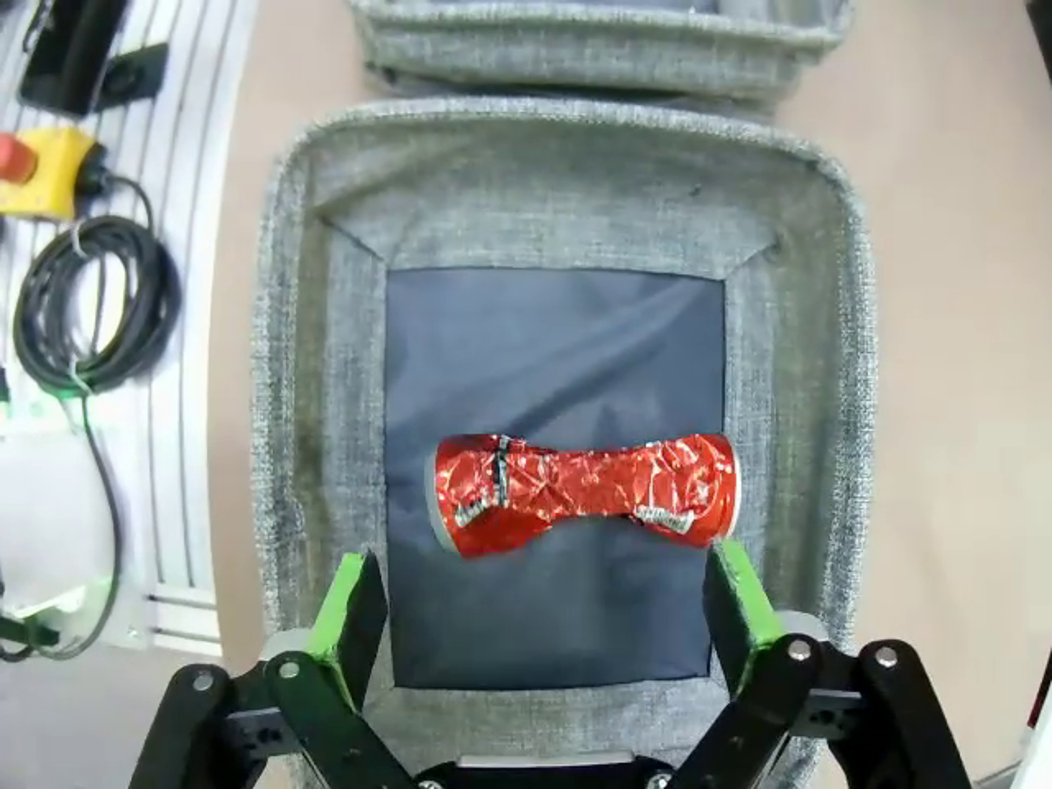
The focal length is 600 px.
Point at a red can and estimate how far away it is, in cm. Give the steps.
Pixel: (584, 489)
Endpoints: (434, 496), (738, 494)
Span in the image = √((738 − 434)² + (496 − 494)²) = 304 px
Physical span ≈ 12.4 cm
Depth = focal length × physical span ÷ span in the image = 600 × 12.4 ÷ 304 = 24.5 cm
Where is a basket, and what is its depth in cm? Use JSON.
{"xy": [567, 163], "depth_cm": 23.9}
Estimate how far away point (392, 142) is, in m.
0.20
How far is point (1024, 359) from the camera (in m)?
0.31
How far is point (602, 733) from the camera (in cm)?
26.7
